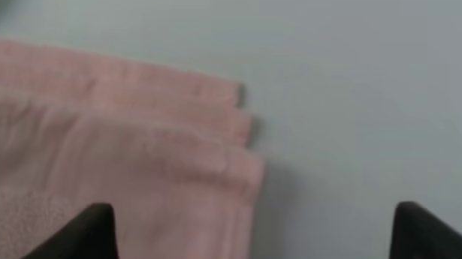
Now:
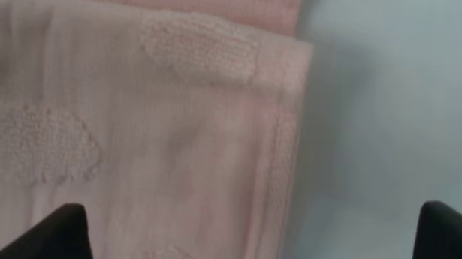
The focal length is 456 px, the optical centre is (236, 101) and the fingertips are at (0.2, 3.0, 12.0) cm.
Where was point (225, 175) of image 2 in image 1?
[197, 256]
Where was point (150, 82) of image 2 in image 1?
[145, 175]
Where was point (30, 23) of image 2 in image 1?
[57, 124]
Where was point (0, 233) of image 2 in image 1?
out of view
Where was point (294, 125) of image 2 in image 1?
[250, 215]
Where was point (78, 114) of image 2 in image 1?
[76, 202]
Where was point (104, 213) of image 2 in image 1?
out of view
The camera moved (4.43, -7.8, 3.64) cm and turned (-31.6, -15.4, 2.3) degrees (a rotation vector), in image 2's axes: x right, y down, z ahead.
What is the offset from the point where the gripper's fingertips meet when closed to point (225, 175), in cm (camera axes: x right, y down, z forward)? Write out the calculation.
In image 1: (197, 256)
Lens distortion: small
Without the rotation = (197, 256) rotated by (31.6, 15.4, -2.3) degrees = (324, -5)
Shift in y = -5 − 175 = -180 px
Pixels from centre = -5 − 101 = -106 px
Depth = (focal length × move down − pixels from centre × move ahead) / shift = (456 × (-7.8) − (-106) × 3.64) / (-180) = (-3556.8 − (-385.84)) / (-180) = -3170.96 / (-180) = 17.6 cm
Right of the camera = (x − centre x) × depth / focal length = (225 − 236) × 17.6 / 456 = -0.4 cm
Down from the camera = (y − centre y) × depth / focal length = (175 − 101) × 17.6 / 456 = 2.9 cm
Offset = (right, down, depth) − fingertips = (-0.4, 2.9, 17.6) − (0.2, 3.0, 12.0) = (-0.6, -0.1, 5.6) cm
If I closed now, would that point be between the fingertips? no
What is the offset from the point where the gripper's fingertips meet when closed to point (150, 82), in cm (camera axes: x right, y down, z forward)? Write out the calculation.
In image 1: (145, 175)
Lens distortion: small
Without the rotation = (145, 175) rotated by (31.6, 15.4, -2.3) degrees = (268, -86)
Shift in y = -86 − 82 = -168 px
Pixels from centre = -86 − 101 = -187 px
Depth = (focal length × move down − pixels from centre × move ahead) / shift = (456 × (-7.8) − (-187) × 3.64) / (-168) = (-3556.8 − (-680.68)) / (-168) = -2876.12 / (-168) = 17.1 cm
Right of the camera = (x − centre x) × depth / focal length = (150 − 236) × 17.1 / 456 = -3.2 cm
Down from the camera = (y − centre y) × depth / focal length = (82 − 101) × 17.1 / 456 = -0.7 cm
Offset = (right, down, depth) − fingertips = (-3.2, -0.7, 17.1) − (0.2, 3.0, 12.0) = (-3.4, -3.7, 5.1) cm
If I closed now, would that point be between the fingertips? no
